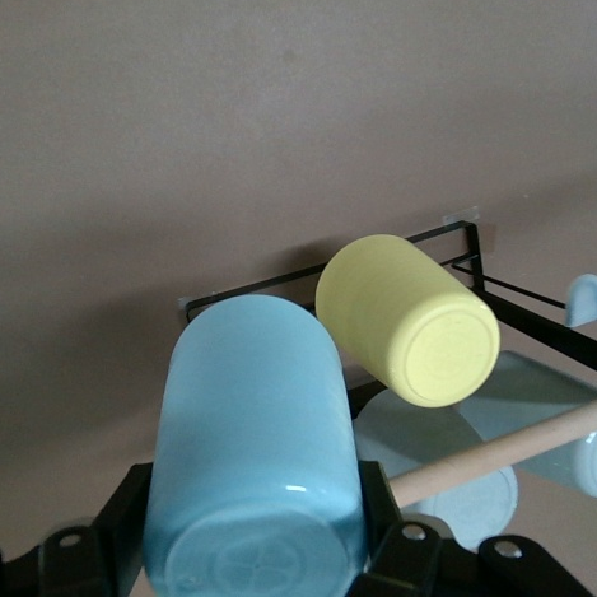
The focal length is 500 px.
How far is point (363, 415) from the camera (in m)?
0.331
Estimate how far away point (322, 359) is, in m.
0.169
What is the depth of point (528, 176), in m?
0.397
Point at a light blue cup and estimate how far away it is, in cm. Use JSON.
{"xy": [255, 507], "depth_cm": 11.4}
